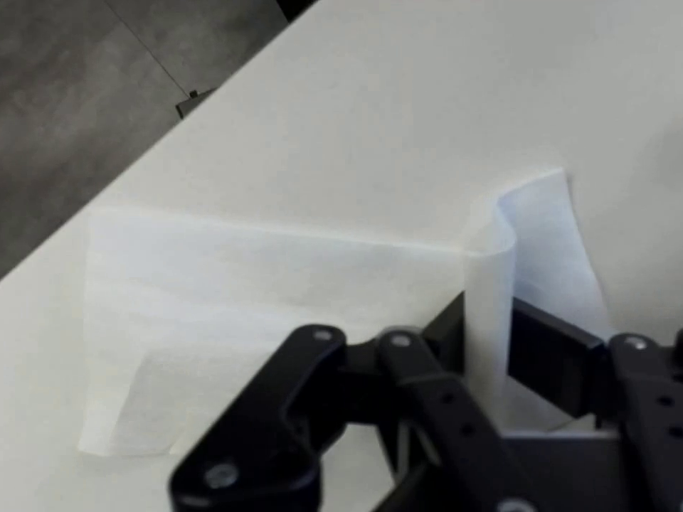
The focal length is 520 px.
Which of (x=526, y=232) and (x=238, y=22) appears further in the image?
(x=238, y=22)

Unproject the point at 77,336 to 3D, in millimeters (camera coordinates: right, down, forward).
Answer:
(-91, 28, 189)

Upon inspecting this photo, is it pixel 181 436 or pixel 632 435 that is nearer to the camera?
pixel 632 435

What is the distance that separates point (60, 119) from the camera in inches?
44.26

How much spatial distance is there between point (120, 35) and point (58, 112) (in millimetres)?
204

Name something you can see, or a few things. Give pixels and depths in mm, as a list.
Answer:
- white napkin [265,277]: 179 mm
- off-white countertop [678,212]: 163 mm

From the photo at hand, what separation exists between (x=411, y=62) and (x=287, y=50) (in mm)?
41

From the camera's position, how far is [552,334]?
0.433 ft

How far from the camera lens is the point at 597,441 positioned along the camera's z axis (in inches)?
3.51

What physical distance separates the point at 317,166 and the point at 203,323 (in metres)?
0.067

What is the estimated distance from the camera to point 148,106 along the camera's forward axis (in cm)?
110.3

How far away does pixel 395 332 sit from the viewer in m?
0.132

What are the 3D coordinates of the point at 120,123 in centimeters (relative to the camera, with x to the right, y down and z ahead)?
(-45.0, -27.2, 111.3)

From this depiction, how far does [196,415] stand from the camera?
0.615 ft

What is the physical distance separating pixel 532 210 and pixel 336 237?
0.214 ft

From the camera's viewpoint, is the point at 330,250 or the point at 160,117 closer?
the point at 330,250

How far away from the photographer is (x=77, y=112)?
3.672 ft

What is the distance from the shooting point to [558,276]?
0.551 feet
